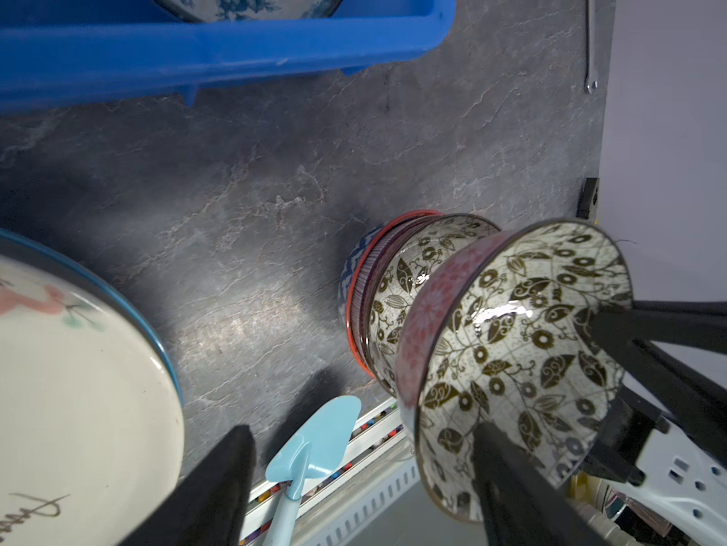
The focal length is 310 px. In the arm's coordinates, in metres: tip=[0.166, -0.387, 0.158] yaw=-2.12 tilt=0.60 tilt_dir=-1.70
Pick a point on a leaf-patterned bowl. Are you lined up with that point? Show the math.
Leaf-patterned bowl: pixel (499, 355)
Going straight down, the gripper lands at: (244, 304)
Error right in the image ≈ 0.112 m
Error up in the image ≈ -0.014 m
Image right, in the arm's axes = (cos(yaw), sin(yaw)) = (cos(-2.12), sin(-2.12)) = (-0.522, -0.853)
Image up, in the arm's axes = (-sin(yaw), cos(yaw)) = (0.853, -0.522)
Move = error right × image right + error up × image up = 0.112 × (-0.522, -0.853) + (-0.014) × (0.853, -0.522) = (-0.070, -0.088) m
Target = tip + move = (0.166, -0.387) + (-0.070, -0.088) = (0.096, -0.475) m
Length of the move = √((-0.070)² + (-0.088)²) = 0.112 m
Lined up (within 0.02 m)? 0.112 ≥ 0.02, so no
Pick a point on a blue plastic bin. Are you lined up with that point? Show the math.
Blue plastic bin: pixel (5, 55)
Going straight down, the gripper lands at: (244, 304)
Error right in the image ≈ -0.069 m
Error up in the image ≈ 0.101 m
Image right, in the arm's axes = (cos(yaw), sin(yaw)) = (cos(-2.12), sin(-2.12)) = (-0.522, -0.853)
Image up, in the arm's axes = (-sin(yaw), cos(yaw)) = (0.853, -0.522)
Move = error right × image right + error up × image up = -0.069 × (-0.522, -0.853) + 0.101 × (0.853, -0.522) = (0.122, 0.006) m
Target = tip + move = (0.166, -0.387) + (0.122, 0.006) = (0.288, -0.381) m
Length of the move = √(0.122² + 0.006²) = 0.122 m
Lined up (within 0.02 m)? 0.122 ≥ 0.02, so no
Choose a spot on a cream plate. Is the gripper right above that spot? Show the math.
Cream plate: pixel (50, 416)
Going straight down, the gripper lands at: (244, 304)
Error right in the image ≈ -0.097 m
Error up in the image ≈ -0.025 m
Image right, in the arm's axes = (cos(yaw), sin(yaw)) = (cos(-2.12), sin(-2.12)) = (-0.522, -0.853)
Image up, in the arm's axes = (-sin(yaw), cos(yaw)) = (0.853, -0.522)
Move = error right × image right + error up × image up = -0.097 × (-0.522, -0.853) + (-0.025) × (0.853, -0.522) = (0.029, 0.096) m
Target = tip + move = (0.166, -0.387) + (0.029, 0.096) = (0.195, -0.291) m
Length of the move = √(0.029² + 0.096²) = 0.100 m
Lined up (within 0.02 m)? 0.100 ≥ 0.02, so no
